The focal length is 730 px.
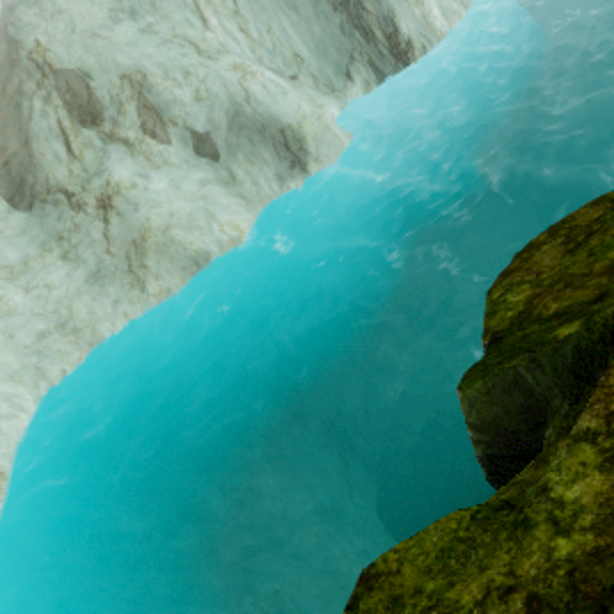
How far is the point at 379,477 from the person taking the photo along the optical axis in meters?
23.4

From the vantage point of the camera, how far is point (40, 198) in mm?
26604

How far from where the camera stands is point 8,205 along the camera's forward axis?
1074 inches

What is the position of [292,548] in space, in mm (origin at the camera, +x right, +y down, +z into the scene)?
(-477, 6638, 20563)

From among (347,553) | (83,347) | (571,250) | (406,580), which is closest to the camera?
(406,580)

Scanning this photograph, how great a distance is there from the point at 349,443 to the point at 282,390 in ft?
8.85

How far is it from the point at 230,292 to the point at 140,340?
3.37 meters

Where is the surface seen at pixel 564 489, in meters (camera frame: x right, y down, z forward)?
(1.24, 0.88, 3.68)

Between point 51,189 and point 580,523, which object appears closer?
point 580,523

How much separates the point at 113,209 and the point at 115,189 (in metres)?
0.84

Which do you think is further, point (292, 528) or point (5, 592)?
point (292, 528)

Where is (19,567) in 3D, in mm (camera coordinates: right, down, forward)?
(-6701, 5984, 16889)

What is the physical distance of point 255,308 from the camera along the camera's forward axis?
80.5 ft

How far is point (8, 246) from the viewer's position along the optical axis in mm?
26215

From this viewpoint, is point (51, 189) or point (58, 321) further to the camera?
point (51, 189)

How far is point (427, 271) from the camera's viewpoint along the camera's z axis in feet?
94.7

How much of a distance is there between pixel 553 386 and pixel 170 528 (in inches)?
658

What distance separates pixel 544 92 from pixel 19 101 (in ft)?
81.5

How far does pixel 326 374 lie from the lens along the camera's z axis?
79.8ft

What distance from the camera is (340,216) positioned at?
26782mm

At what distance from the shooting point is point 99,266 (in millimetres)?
24852

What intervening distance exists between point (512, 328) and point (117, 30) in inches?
1005

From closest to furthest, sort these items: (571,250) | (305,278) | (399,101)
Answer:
(571,250) < (305,278) < (399,101)
